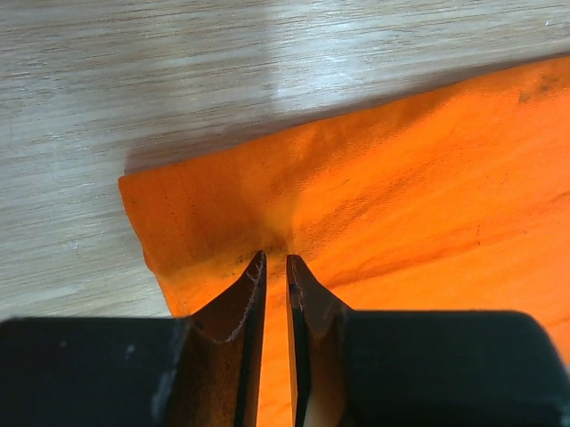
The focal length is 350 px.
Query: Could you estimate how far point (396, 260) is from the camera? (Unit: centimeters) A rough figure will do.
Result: Depth: 18 centimeters.
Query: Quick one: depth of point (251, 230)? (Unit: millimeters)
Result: Somewhere near 145 millimeters.
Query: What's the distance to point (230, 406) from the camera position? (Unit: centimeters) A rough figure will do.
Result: About 6 centimeters from the camera.
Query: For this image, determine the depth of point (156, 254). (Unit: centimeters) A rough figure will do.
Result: It's about 14 centimeters away.
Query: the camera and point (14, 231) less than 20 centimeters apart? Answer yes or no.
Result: Yes
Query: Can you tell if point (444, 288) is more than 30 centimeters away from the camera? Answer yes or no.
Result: No
